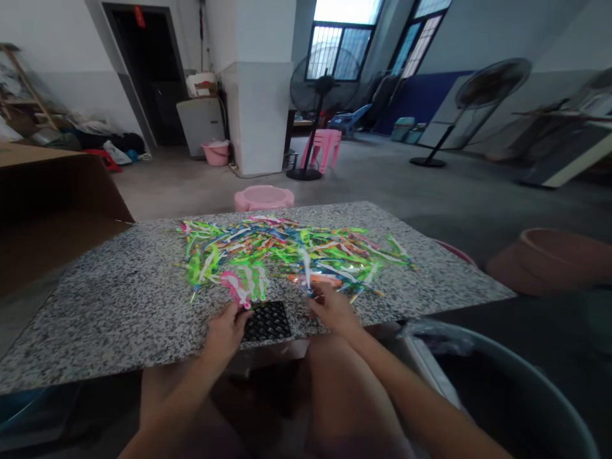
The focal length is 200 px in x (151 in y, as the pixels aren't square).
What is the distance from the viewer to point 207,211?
1.564 m

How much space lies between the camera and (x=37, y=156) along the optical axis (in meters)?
0.360

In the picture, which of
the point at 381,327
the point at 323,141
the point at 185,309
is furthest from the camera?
the point at 323,141

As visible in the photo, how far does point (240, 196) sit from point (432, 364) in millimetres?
1054

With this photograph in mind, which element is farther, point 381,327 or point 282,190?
point 282,190

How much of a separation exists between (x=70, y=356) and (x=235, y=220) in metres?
0.603

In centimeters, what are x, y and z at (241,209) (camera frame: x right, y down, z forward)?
(-34.0, -14.2, 102.2)

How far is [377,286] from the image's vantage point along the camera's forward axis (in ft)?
1.889

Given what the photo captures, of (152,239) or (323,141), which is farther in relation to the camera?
(323,141)

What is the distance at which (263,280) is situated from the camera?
396mm

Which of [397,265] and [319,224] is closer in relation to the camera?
[397,265]

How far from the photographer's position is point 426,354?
1.907 ft

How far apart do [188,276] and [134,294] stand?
0.137m

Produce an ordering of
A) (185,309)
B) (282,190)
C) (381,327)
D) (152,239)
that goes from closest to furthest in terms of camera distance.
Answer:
(185,309), (152,239), (381,327), (282,190)

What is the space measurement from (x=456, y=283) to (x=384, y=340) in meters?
0.307

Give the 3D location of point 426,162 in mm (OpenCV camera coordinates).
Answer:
(1715, -1329, 3575)

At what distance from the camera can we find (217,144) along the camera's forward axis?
2.403 m

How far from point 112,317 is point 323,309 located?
1.490 feet

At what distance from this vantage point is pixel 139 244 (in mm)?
552

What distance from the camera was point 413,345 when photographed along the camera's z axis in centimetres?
57.8

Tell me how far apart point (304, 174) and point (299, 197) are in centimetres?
59.5

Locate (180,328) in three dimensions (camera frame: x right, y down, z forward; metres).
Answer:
(-0.259, 0.277, 0.369)

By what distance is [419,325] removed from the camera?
685 mm
